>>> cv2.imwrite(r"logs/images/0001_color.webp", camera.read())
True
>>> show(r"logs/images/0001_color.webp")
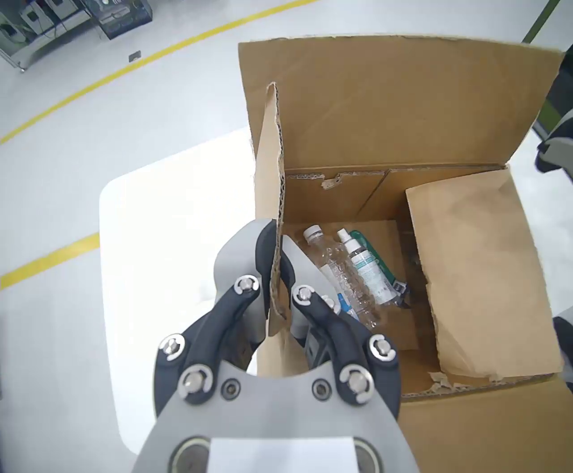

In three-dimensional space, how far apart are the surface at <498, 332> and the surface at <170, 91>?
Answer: Approximately 1.99 meters.
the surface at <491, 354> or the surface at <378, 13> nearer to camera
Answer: The surface at <491, 354> is nearer.
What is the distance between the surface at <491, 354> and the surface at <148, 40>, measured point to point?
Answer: Best guess: 2.74 meters.
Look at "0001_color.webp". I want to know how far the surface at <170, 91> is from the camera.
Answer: The surface at <170, 91> sits about 1.47 meters away.
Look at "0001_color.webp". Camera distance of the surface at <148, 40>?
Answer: Its depth is about 1.71 meters.
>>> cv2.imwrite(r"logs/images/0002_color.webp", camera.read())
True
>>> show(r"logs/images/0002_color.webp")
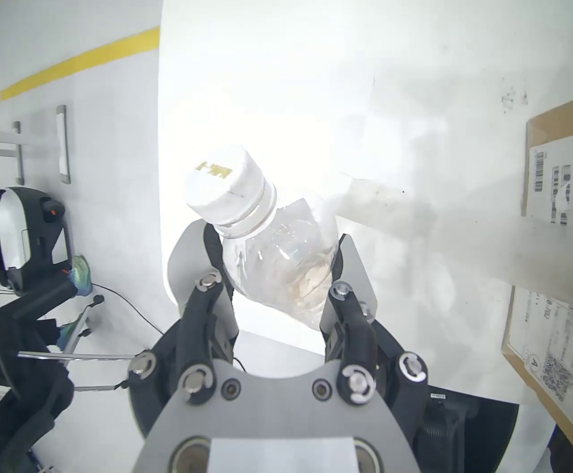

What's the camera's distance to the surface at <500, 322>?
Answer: About 0.21 meters.
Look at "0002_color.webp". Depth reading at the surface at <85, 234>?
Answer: 1.34 meters from the camera.
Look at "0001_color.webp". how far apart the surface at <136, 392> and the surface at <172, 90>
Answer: 1.81 meters
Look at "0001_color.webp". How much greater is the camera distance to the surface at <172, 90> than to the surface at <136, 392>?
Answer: 1.10 meters farther.
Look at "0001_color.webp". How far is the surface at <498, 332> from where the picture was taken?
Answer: It's roughly 0.20 meters from the lens.
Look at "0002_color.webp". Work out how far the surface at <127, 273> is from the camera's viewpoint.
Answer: Depth: 1.28 meters.
